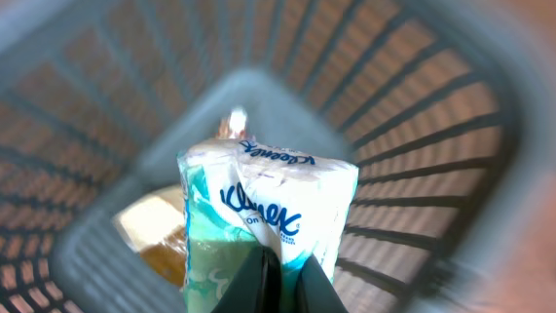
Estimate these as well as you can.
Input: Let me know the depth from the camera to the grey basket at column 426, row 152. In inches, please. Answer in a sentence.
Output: From the look of it, the grey basket at column 426, row 152 is 11.1 inches from the camera.
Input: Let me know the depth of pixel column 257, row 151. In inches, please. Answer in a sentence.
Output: From the look of it, pixel column 257, row 151 is 4.1 inches from the camera.
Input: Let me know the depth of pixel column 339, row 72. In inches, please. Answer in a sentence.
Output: From the look of it, pixel column 339, row 72 is 13.2 inches from the camera.
